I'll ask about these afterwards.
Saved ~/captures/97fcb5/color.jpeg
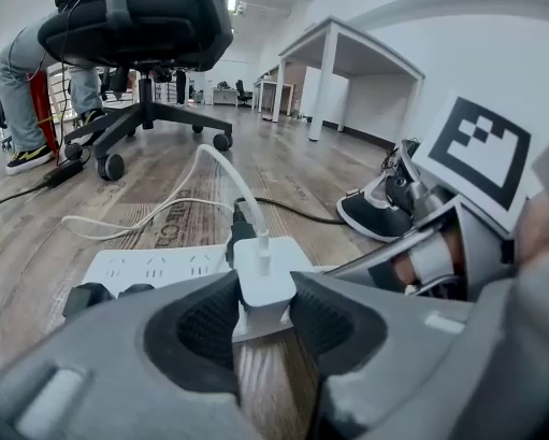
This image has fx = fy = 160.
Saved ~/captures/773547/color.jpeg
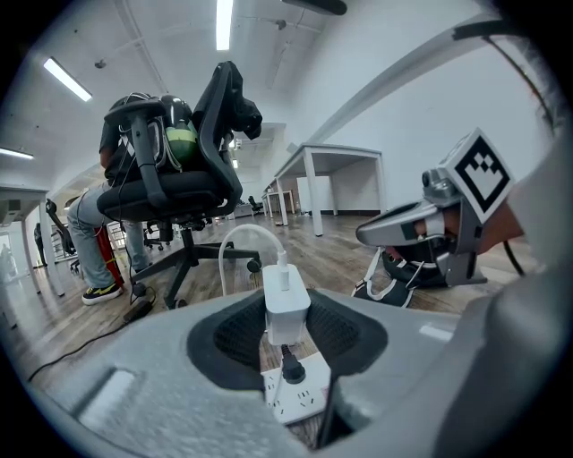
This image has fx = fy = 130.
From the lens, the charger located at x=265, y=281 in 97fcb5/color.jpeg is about 9.3cm away.
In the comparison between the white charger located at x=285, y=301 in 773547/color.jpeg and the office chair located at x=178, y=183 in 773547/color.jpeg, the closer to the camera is the white charger.
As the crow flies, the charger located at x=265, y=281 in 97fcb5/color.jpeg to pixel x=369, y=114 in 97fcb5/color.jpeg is 204.0cm.
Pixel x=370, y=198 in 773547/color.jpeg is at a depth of 152.7cm.
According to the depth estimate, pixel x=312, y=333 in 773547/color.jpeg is 8.4cm from the camera.
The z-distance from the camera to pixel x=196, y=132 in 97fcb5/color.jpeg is 71.9cm.
